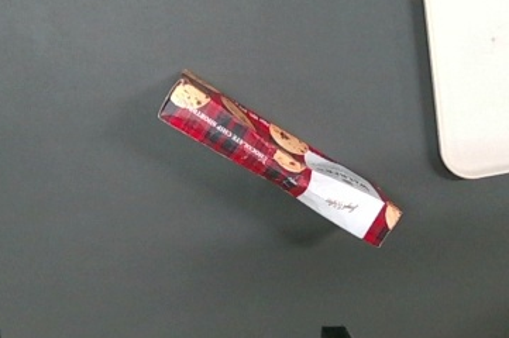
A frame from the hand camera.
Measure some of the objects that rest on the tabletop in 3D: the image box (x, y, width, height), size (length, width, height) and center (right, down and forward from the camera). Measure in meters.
- red cookie box: [159, 70, 241, 176]; [0.233, 0.046, 0.092]; [0.022, -0.014, 0.524] m

